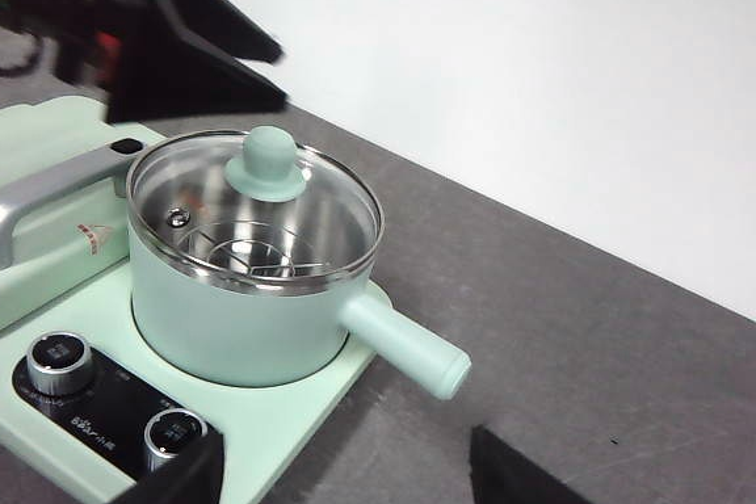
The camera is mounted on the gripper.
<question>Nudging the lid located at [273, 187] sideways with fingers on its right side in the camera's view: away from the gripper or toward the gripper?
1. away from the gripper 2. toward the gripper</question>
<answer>1. away from the gripper</answer>
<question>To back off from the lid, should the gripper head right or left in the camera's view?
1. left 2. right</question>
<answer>2. right</answer>
